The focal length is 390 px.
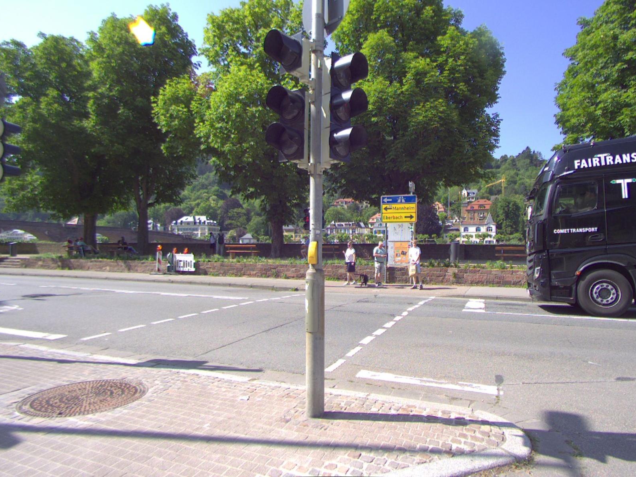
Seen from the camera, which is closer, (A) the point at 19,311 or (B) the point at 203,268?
(A) the point at 19,311

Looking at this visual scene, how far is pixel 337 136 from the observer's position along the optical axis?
311cm

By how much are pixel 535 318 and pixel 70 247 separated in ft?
98.0

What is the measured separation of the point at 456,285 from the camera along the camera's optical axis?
1435 cm

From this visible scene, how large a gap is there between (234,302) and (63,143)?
2205 centimetres

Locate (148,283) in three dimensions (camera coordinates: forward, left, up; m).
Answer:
(15.19, 6.40, -1.64)

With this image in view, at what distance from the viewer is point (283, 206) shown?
25539 millimetres

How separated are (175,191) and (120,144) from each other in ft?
19.1

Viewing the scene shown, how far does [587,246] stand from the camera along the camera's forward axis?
28.1ft

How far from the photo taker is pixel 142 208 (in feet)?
96.9

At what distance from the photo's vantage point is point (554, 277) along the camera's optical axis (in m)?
8.78

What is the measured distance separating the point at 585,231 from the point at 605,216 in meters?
0.52

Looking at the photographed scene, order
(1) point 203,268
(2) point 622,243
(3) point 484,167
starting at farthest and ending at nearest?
1. (1) point 203,268
2. (3) point 484,167
3. (2) point 622,243

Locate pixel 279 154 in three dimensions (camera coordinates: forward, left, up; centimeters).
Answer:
(318, 31, 65)

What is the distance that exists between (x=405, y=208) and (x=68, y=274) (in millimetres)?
16568

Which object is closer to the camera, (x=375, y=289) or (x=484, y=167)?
(x=375, y=289)

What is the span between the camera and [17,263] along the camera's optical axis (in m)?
26.4

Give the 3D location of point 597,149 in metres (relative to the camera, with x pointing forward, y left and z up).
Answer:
(8.61, -6.36, 1.94)

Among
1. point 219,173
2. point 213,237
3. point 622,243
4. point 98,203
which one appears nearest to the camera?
point 622,243

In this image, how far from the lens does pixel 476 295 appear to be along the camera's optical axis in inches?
475

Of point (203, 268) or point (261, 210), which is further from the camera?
point (261, 210)

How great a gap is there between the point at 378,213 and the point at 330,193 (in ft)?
20.3

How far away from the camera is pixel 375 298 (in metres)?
11.0
